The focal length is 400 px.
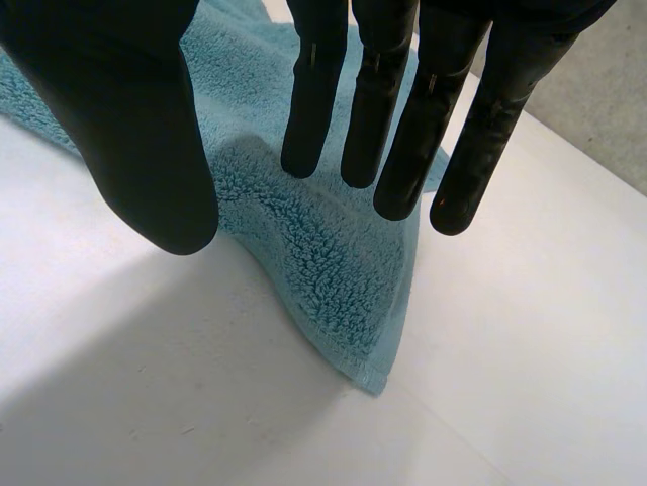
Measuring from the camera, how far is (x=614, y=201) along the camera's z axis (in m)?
0.463

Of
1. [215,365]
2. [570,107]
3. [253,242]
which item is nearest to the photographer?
[215,365]

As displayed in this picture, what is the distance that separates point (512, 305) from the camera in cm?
23.0

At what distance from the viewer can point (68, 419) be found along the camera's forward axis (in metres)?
0.111

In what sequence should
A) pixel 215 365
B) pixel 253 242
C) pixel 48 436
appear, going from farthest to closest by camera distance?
pixel 253 242 → pixel 215 365 → pixel 48 436

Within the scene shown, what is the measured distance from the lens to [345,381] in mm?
154

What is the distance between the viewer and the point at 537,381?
0.199m

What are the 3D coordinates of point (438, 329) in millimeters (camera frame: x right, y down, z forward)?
(57, 43, 192)

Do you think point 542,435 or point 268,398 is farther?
point 542,435

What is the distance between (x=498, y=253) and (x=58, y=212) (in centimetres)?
24.5

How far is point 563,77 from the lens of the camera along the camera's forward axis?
1.752ft

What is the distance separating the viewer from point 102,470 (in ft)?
0.351

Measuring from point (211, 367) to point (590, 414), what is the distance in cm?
19.2

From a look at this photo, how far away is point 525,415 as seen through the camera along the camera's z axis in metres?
0.181

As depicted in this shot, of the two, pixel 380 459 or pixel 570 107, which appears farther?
pixel 570 107

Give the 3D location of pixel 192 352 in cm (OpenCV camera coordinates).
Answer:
(-4.4, 3.9, 13.7)

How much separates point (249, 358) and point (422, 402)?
0.073 metres

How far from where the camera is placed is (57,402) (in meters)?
0.112

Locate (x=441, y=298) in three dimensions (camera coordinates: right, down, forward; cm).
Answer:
(6.4, 3.1, 20.9)

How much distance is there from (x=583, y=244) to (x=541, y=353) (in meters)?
0.165

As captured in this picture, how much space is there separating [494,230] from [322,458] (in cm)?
21.0

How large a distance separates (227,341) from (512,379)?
13.9 centimetres

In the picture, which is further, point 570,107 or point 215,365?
point 570,107
